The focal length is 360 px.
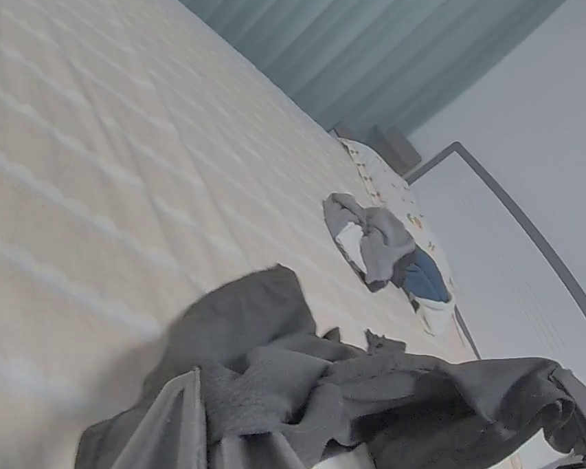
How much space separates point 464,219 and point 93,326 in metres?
1.615

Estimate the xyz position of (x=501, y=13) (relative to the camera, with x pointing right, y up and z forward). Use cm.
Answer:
(118.7, 112.5, 163.4)

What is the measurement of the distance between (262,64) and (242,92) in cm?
81.7

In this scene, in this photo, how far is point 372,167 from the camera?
1510 mm

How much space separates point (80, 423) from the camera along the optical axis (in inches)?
7.02

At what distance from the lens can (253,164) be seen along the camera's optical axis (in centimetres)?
64.1

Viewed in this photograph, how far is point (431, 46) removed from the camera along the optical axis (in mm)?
1707

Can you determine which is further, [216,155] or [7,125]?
[216,155]

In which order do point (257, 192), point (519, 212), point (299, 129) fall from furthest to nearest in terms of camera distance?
point (519, 212) > point (299, 129) > point (257, 192)

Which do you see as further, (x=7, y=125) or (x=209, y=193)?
(x=209, y=193)

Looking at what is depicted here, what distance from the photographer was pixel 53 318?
0.198 meters

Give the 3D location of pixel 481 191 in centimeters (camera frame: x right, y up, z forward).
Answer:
(85.6, 17.6, 156.2)

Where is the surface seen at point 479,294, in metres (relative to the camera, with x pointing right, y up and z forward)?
(0.729, -0.237, 1.356)

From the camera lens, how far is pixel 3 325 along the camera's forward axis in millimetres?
166

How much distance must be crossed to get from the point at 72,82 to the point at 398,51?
1741 millimetres

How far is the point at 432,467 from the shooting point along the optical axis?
0.282m

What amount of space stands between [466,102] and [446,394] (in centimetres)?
200.8

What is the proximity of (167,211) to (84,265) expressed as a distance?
0.133 metres

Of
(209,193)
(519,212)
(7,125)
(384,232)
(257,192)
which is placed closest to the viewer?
(7,125)

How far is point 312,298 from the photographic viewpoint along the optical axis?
0.523 m

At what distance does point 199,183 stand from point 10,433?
35.5 cm

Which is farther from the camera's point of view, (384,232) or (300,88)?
(300,88)

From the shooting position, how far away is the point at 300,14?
4.801 feet
